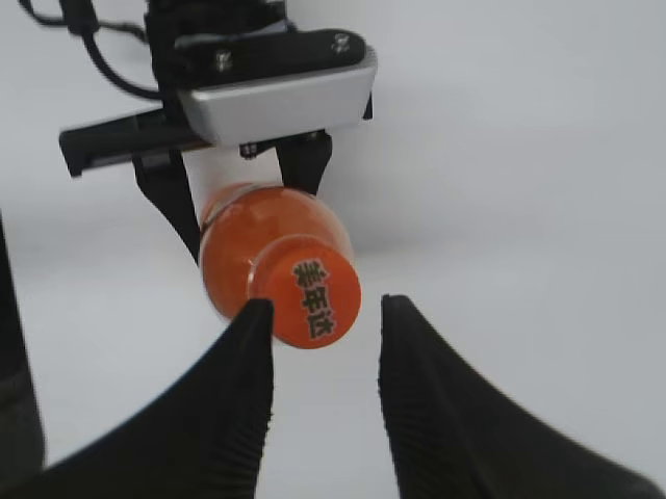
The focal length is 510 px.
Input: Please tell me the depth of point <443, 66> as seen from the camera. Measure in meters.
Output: 0.400 m.
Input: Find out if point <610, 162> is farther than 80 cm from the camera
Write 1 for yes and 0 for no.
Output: 0
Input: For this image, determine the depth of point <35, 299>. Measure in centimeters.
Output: 34.1 cm.
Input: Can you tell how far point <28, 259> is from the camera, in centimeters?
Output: 33.9 cm.
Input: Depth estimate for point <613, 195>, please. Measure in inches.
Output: 17.3 in.
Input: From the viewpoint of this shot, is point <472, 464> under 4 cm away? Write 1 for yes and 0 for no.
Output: 0
